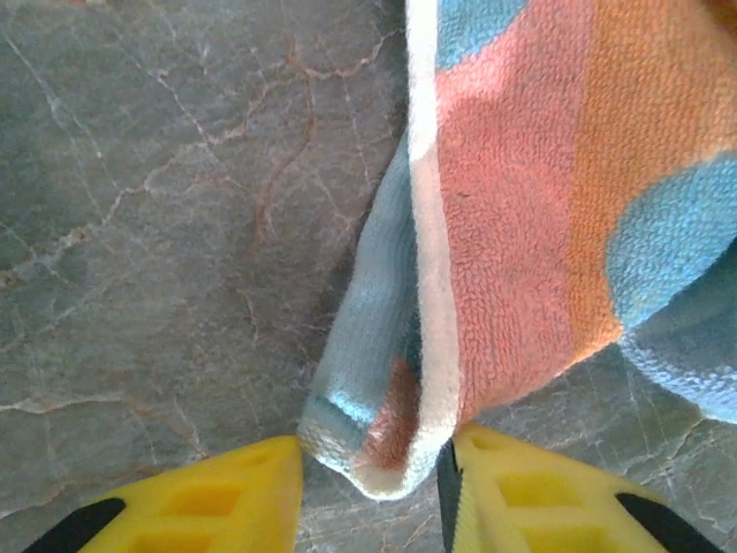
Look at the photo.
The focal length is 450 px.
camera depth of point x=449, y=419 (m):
0.081
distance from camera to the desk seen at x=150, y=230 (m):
0.095
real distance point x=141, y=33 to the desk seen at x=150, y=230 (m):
0.040
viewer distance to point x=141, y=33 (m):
0.092
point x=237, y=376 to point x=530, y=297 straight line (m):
0.065
